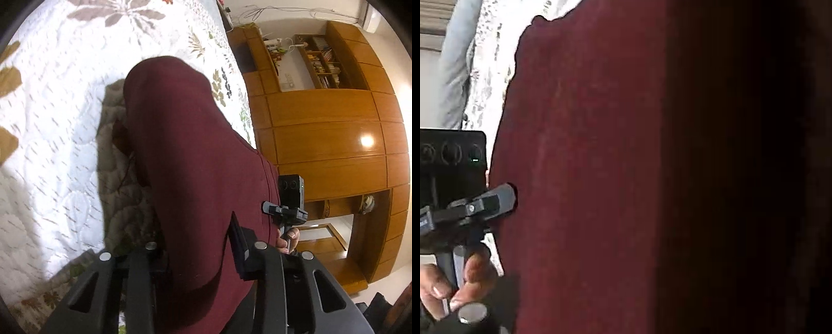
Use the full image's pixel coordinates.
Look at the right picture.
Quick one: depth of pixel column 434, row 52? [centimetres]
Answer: 168.3 cm
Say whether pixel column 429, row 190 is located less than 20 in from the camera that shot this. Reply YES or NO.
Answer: YES
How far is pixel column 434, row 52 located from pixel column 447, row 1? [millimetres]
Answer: 260 mm
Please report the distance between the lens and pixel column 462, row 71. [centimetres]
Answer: 105.6 cm
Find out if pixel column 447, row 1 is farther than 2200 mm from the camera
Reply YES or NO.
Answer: NO
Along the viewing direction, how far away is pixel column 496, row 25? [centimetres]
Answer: 92.9 cm
